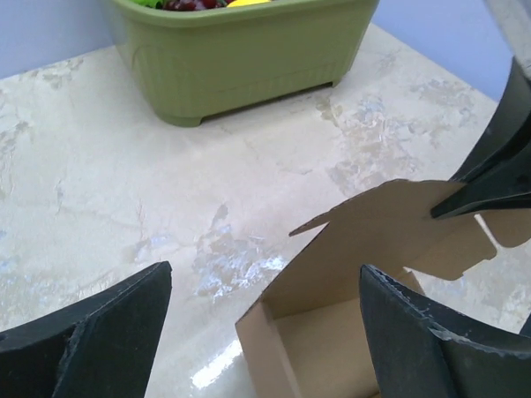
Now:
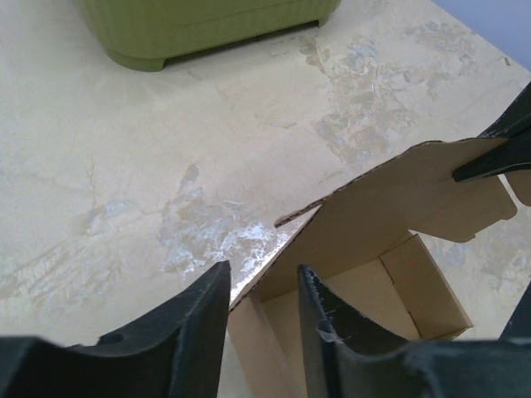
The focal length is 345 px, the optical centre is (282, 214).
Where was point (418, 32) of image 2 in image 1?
[422, 89]
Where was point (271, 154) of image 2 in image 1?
[290, 197]
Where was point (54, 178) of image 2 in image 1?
[109, 215]
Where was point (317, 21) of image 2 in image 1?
[331, 82]
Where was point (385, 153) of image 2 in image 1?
hidden
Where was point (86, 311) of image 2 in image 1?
hidden
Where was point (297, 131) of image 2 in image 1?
[313, 176]
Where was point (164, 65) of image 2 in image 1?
[201, 122]
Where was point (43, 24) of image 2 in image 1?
[106, 91]
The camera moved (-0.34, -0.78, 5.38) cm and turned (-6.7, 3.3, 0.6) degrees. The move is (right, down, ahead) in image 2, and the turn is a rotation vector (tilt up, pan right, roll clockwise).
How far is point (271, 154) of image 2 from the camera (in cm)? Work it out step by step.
Match in image 1: (290, 197)
Lens distortion: small
With the camera's turn undone = (290, 197) rotated by (6.7, -3.3, -0.6) degrees = (270, 156)
Disparity in y = 156 - 154 = 2 px, too small to triangulate
Depth by eye ~ 38.0 cm
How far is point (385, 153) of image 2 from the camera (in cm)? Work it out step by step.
Match in image 1: hidden, so can't triangulate
Depth by eye ~ 41.3 cm
